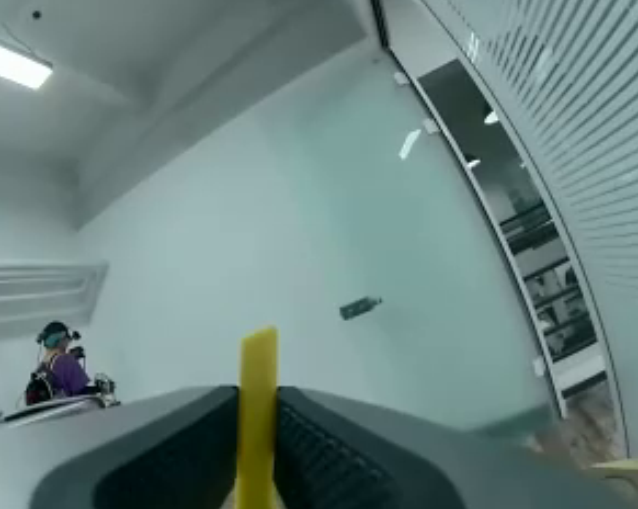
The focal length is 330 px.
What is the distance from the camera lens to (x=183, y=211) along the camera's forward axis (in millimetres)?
2331

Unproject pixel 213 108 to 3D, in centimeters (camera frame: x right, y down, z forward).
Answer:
(-77.7, -111.2, 227.4)

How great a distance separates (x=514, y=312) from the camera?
5.486 ft

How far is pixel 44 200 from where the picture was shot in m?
2.537

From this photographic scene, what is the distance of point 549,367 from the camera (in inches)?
65.47

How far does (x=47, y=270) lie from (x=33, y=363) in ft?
2.739

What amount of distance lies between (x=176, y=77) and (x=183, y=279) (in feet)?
5.670

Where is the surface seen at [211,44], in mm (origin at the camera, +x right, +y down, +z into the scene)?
(-836, -1727, 2306)

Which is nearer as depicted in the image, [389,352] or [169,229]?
[389,352]

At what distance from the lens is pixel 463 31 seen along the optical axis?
829 mm

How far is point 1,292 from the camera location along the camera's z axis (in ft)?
6.486

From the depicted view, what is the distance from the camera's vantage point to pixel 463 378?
1.729 metres

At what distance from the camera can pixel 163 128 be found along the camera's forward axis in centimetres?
243.5

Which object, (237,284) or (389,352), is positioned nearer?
(389,352)

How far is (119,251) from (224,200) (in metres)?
1.200

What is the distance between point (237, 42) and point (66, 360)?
8.611ft

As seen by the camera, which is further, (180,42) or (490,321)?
(180,42)
